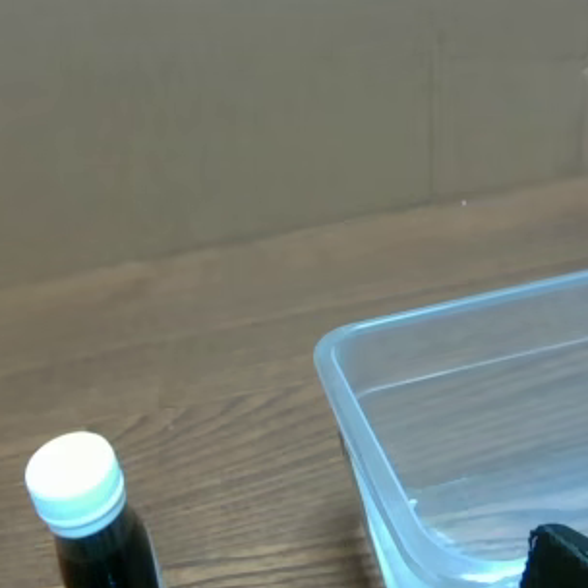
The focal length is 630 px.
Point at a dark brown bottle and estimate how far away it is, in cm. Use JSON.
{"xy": [76, 484], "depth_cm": 19.5}
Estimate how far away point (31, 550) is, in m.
0.322
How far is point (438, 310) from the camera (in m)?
0.261
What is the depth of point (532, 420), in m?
0.300
